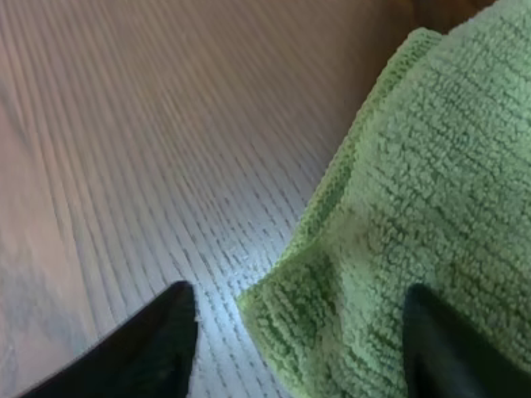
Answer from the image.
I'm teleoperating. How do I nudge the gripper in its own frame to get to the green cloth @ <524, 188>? 4.6 cm to the right, 2.9 cm up, 0.6 cm forward
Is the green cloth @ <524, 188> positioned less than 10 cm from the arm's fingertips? Yes
